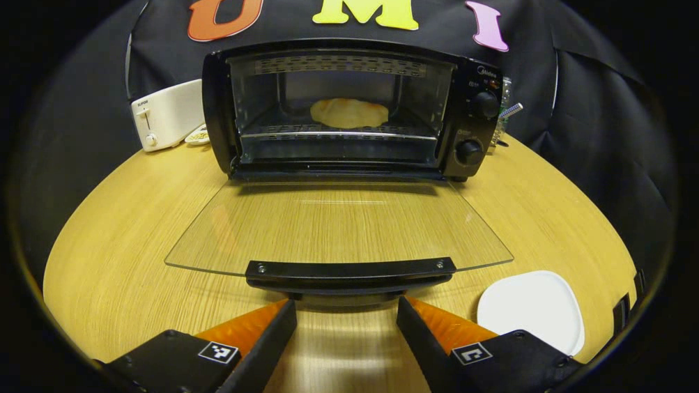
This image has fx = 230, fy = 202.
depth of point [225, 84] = 183 millimetres
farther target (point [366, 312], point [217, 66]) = Point [217, 66]
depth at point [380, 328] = 128 millimetres
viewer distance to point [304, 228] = 202 millimetres
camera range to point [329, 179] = 269 millimetres
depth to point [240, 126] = 231 millimetres
